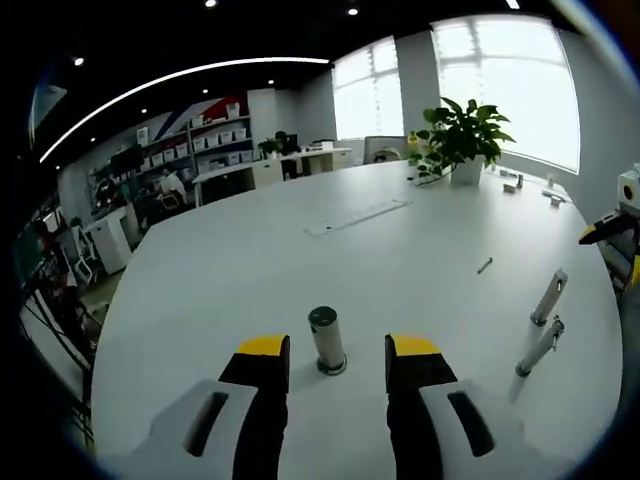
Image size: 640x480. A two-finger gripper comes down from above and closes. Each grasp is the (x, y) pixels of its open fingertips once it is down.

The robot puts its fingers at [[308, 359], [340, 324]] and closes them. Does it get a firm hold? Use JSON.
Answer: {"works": true}

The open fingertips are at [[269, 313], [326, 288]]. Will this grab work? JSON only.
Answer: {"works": false, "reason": "misses"}

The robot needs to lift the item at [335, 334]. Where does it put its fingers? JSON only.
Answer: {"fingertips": [[300, 346], [354, 337]]}

